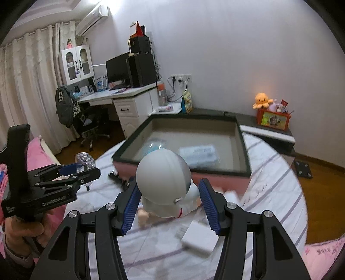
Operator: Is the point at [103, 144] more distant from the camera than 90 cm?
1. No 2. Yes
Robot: 2
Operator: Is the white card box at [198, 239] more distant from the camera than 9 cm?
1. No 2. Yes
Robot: 2
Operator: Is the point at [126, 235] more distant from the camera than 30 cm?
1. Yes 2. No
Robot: 2
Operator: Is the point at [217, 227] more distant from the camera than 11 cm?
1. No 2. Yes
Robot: 1
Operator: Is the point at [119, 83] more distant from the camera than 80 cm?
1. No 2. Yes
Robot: 2
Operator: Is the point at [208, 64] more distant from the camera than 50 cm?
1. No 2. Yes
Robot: 2
